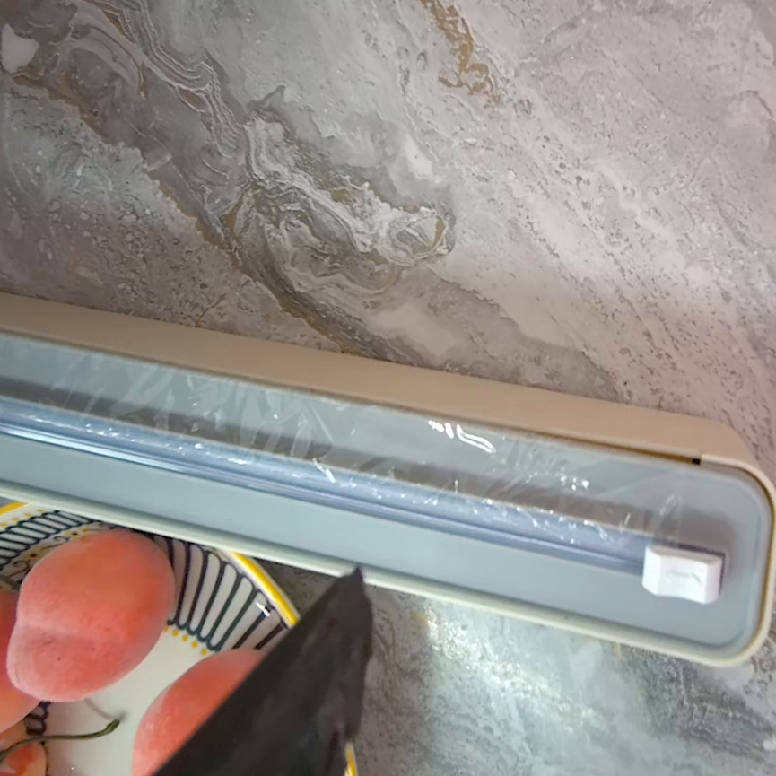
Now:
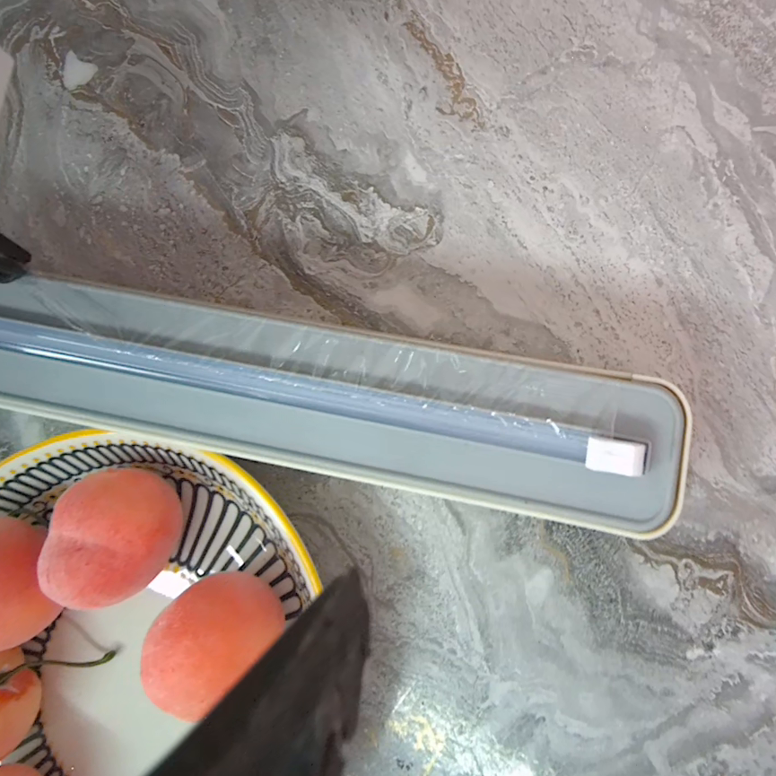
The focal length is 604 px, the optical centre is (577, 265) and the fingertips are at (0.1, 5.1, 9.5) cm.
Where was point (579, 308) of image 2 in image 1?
[626, 330]
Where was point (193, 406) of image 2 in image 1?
[164, 489]
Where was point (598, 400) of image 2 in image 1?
[658, 491]
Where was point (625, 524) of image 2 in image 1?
[698, 649]
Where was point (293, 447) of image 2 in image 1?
[284, 540]
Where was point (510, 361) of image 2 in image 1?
[542, 434]
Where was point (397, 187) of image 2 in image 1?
[397, 183]
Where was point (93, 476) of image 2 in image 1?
[67, 544]
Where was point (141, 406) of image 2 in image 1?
[106, 487]
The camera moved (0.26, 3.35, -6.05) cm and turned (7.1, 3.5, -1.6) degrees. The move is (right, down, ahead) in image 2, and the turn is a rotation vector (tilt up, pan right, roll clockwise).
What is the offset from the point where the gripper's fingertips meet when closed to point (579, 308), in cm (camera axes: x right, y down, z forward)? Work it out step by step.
In image 1: (626, 330)
Lens distortion: small
With the camera's turn undone = (626, 330) rotated by (-7.1, -3.5, 1.6) degrees = (587, 408)
Disparity in y = 408 - 308 = 100 px
Pixels from centre = 408 - 265 = 143 px
Depth = (focal length × move down - pixels from centre × move ahead) / disparity = (604 × 3.35 - 143 × (-6.05)) / 100 = (2023.4 - (-865.15)) / 100 = 2888.55 / 100 = 28.9 cm
Right of the camera ≈ 0.1 cm
Down from the camera ≈ 1.9 cm
From the fingertips = (right, down, depth) - fingertips = (0.1, 1.9, 28.9) - (0.1, 5.1, 9.5) = (0.0, -3.2, 19.4) cm
If I closed now, would that point be between the fingertips? no
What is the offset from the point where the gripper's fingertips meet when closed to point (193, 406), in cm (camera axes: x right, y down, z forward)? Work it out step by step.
In image 1: (164, 489)
Lens distortion: small
With the camera's turn undone = (164, 489) rotated by (-7.1, -3.5, 1.6) degrees = (73, 578)
Disparity in y = 578 - 406 = 172 px
Pixels from centre = 578 - 265 = 313 px
Depth = (focal length × move down - pixels from centre × move ahead) / disparity = (604 × 3.35 - 313 × (-6.05)) / 172 = (2023.4 - (-1893.65)) / 172 = 3917.05 / 172 = 22.8 cm
Right of the camera ≈ -14.6 cm
Down from the camera ≈ 5.0 cm
From the fingertips = (right, down, depth) - fingertips = (-14.6, 5.0, 22.8) - (0.1, 5.1, 9.5) = (-14.7, -0.1, 13.3) cm
If I closed now, would that point be between the fingertips? no
